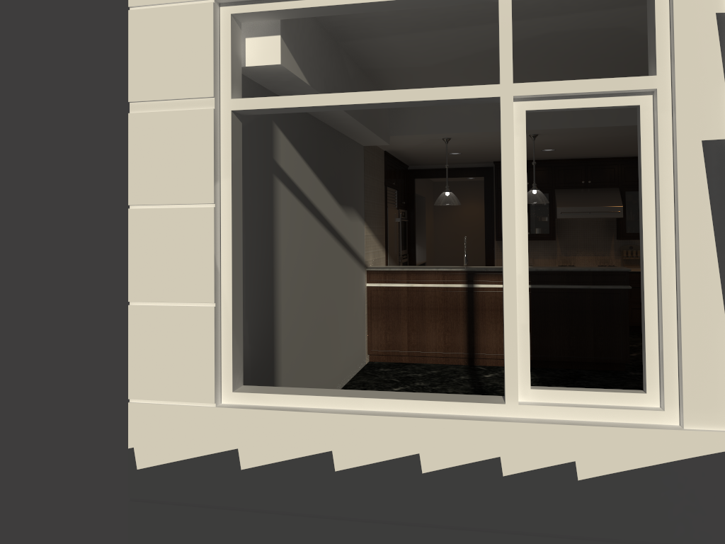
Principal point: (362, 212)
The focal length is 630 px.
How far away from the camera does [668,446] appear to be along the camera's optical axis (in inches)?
114

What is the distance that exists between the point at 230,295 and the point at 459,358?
4220 millimetres

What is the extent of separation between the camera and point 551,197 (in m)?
9.67

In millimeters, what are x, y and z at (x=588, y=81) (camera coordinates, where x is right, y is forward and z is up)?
(1108, 3071, 647)

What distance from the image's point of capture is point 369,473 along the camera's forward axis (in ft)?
10.3

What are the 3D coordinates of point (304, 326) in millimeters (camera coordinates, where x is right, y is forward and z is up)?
(-462, 4941, -895)

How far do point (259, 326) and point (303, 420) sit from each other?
952mm

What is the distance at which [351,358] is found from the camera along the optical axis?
6445 mm

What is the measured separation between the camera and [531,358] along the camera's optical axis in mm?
6784

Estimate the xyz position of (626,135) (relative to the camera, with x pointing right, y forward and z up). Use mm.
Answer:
(3074, 7267, 898)

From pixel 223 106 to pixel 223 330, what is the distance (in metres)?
1.23

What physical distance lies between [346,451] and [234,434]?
611mm

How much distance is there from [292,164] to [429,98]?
175cm

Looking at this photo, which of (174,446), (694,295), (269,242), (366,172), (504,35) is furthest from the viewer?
(366,172)

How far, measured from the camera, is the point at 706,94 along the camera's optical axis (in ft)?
9.57

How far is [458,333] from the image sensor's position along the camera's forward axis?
22.9 ft

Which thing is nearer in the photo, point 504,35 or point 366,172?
point 504,35

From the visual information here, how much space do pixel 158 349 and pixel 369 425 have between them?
1.22m

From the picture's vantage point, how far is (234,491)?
3300 millimetres

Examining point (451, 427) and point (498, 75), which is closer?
point (451, 427)

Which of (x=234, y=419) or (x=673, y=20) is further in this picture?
(x=234, y=419)

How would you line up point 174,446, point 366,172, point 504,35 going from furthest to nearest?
point 366,172 → point 174,446 → point 504,35

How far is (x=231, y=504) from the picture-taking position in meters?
3.30
